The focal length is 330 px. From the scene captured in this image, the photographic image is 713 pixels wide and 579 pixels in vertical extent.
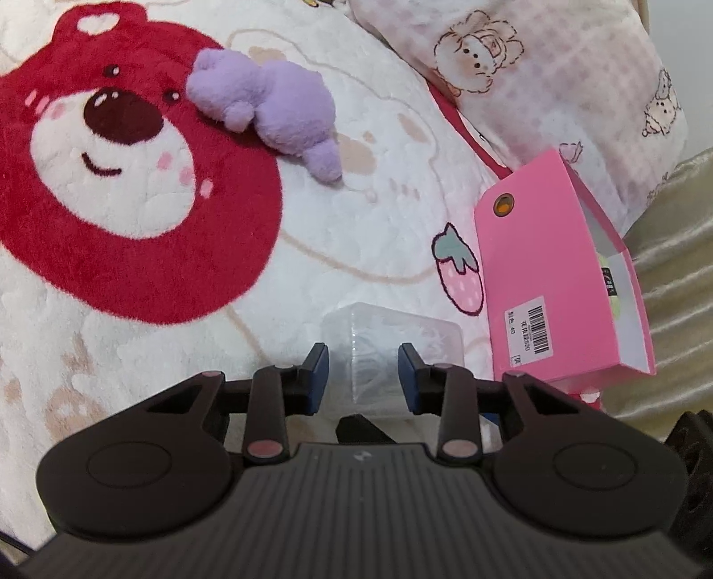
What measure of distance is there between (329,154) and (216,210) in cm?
7.9

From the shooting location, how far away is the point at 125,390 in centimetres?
10.4

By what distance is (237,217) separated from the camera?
0.17 metres

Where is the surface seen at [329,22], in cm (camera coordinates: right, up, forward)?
(-3.3, 27.7, 28.8)

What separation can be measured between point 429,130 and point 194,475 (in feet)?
1.14

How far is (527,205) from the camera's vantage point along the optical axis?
0.884 ft

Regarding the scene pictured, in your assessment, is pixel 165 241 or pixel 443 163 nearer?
pixel 165 241

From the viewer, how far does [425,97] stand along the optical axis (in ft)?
1.14

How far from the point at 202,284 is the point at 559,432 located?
15.0 centimetres

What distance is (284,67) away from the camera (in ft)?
0.60

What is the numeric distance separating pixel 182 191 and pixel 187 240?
2.8 centimetres

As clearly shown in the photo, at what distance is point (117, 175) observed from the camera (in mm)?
129

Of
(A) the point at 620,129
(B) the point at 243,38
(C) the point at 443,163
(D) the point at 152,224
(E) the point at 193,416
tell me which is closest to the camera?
(E) the point at 193,416

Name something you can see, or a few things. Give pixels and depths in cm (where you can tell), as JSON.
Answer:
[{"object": "clear box", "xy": [392, 339]}, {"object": "bear blanket", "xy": [134, 290], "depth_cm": 12.2}, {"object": "pink carton", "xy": [548, 285], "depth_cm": 23.1}, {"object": "purple plush", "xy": [276, 112], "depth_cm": 17.5}]

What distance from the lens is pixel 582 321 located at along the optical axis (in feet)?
0.65

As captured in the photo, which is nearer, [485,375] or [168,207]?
[168,207]

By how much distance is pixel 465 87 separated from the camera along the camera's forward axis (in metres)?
0.36

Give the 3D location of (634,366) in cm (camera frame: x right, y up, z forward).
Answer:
(38.3, -12.8, 33.2)
